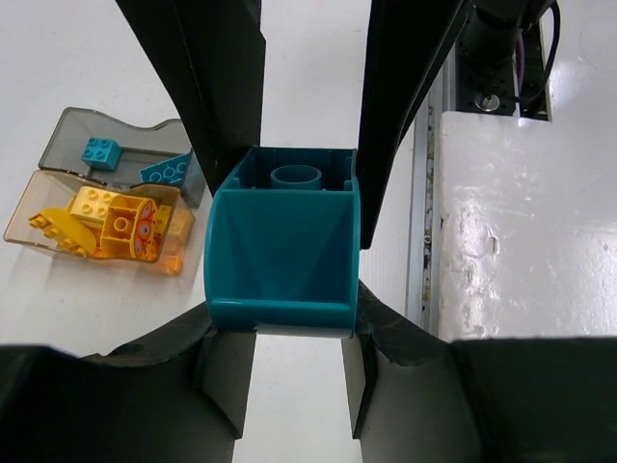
- If you measured straight from the teal lego near (284,242) to the white tabletop near (96,318) with a ruler, what would you get?
- 38.4 cm
- What is the distance between the camera and the white tabletop near (96,318)?
- 39.4 cm
- If I drew a straight line from the grey box near (69,127) to the amber box near (21,228), how long would it be?
- 12.5 cm
- Next, the distance between the point at (164,347) and the point at (469,57).
- 53.6 cm
- At what distance from the camera does the teal lego near (284,242) appear?
- 8.9 cm
